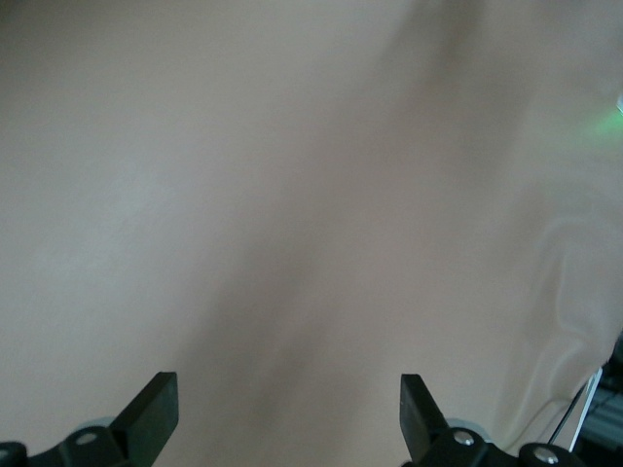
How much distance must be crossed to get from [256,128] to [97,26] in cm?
22.6

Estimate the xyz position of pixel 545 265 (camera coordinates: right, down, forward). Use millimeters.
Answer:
(448, 53, 727)

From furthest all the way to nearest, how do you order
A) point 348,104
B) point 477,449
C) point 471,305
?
point 471,305 > point 348,104 > point 477,449

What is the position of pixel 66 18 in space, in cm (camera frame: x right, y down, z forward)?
(-29.8, -26.3, 45.0)

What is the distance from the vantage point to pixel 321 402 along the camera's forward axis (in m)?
0.54

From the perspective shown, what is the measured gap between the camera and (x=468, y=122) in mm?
676

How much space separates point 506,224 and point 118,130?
651 millimetres

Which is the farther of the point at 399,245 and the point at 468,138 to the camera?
the point at 468,138

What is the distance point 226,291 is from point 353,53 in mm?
415

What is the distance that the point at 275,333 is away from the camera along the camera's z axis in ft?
1.72

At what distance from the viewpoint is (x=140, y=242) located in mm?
466

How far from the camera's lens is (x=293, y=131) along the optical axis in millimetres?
550

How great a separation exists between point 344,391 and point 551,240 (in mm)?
510

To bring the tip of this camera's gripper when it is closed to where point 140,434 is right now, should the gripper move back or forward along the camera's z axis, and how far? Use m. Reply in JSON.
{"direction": "back", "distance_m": 0.045}

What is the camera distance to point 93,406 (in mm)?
438

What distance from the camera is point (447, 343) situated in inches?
24.76

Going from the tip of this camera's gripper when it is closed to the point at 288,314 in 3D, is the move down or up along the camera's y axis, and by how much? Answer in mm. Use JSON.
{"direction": "down", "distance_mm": 46}

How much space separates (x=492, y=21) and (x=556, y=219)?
1.322 ft

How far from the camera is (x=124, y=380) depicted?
451mm

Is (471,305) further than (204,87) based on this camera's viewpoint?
Yes

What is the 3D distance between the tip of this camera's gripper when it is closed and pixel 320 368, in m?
0.40

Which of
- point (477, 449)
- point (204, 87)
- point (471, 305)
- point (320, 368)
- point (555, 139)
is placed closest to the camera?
point (477, 449)

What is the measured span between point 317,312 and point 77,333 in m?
0.30

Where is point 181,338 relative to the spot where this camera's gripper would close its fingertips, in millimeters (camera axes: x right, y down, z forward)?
(-159, 65, 313)

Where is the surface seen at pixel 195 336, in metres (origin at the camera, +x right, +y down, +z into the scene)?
(-0.154, 0.127, 0.484)

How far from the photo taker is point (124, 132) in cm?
46.6

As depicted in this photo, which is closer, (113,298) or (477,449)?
(477,449)
